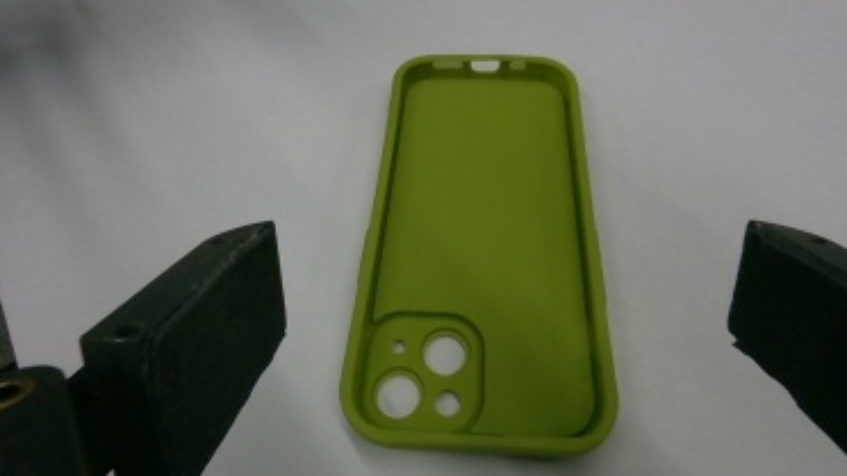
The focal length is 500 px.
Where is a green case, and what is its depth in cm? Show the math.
Position in the image: (481, 333)
Opposite edges: (364, 251), (598, 258)
Span in pixels = √((598 − 364)² + (258 − 251)²) = 234 px
Real span ≈ 8.0 cm
Distance from the camera = focal length × real span ÷ span in pixels = 500 × 8.0 ÷ 234 = 17.1 cm
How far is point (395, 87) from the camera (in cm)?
21.3
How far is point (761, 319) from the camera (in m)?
0.09
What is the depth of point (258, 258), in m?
0.08
